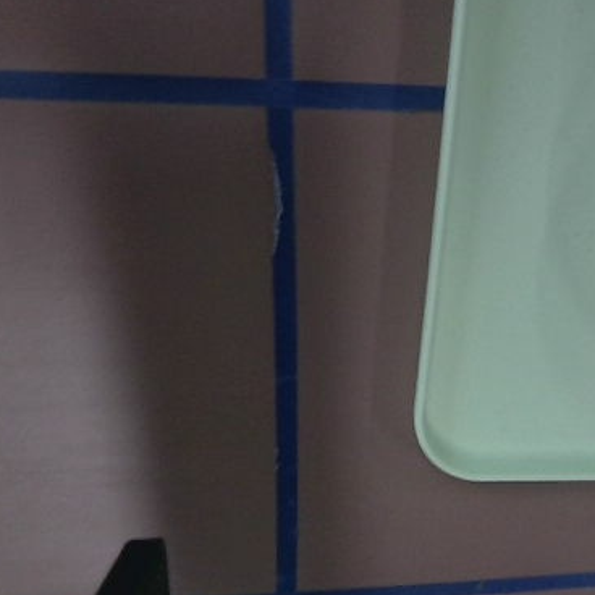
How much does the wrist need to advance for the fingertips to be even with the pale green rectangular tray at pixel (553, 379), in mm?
198 millimetres
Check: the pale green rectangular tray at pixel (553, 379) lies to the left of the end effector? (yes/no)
No
